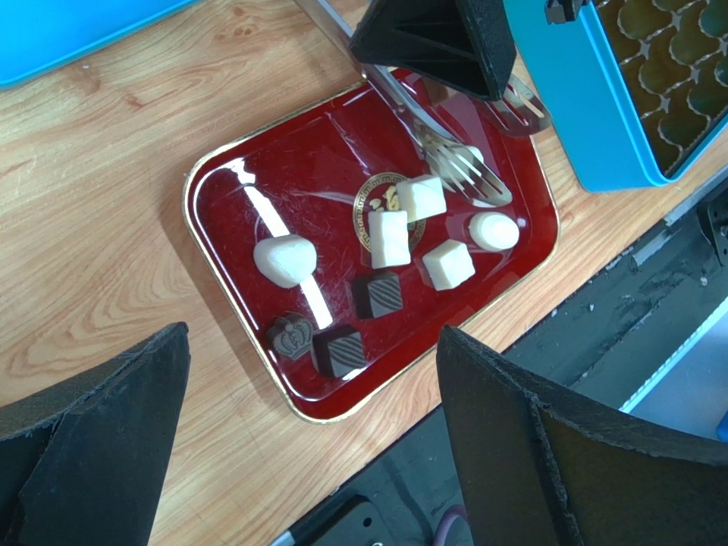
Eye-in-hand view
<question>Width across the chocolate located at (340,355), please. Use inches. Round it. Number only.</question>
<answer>1</answer>
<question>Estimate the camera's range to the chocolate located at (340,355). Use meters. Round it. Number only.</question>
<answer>0.29</answer>
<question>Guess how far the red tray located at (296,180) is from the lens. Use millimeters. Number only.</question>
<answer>287</answer>
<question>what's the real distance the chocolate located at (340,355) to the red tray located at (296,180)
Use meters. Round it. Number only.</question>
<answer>0.10</answer>
